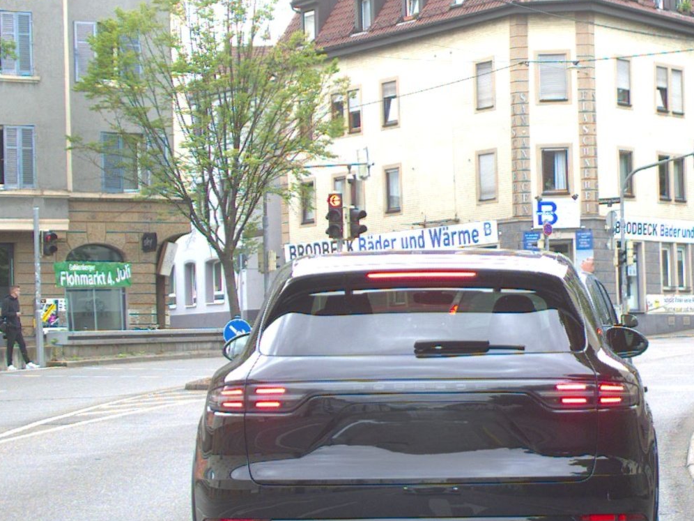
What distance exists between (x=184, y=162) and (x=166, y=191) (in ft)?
26.7

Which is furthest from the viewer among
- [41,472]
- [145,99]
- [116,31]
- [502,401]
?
[116,31]

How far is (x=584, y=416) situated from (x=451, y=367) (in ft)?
1.81

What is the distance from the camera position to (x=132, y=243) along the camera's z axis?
71.0m

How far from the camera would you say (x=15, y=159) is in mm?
68232

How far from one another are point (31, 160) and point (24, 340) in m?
13.5

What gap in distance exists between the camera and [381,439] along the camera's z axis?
9254mm

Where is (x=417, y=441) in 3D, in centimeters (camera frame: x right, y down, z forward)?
(27, 69, 920)

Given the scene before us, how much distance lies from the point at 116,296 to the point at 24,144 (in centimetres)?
1376

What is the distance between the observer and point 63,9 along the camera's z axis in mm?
69244

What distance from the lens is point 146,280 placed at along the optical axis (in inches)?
2423

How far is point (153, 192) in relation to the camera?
71.4 metres

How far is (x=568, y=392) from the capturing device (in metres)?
9.24

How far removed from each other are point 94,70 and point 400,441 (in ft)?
204

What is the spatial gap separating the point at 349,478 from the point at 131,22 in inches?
2284

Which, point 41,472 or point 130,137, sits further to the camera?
point 130,137

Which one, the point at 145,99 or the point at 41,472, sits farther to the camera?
the point at 145,99

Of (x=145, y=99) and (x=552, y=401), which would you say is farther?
(x=145, y=99)

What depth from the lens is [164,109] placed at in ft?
218

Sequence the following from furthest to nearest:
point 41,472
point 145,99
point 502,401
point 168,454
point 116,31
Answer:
point 116,31, point 145,99, point 168,454, point 41,472, point 502,401

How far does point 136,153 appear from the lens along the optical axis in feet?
220

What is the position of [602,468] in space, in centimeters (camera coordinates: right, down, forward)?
(100, 80, 927)

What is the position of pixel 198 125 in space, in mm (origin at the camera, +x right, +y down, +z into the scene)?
(-4448, -4047, 72280)
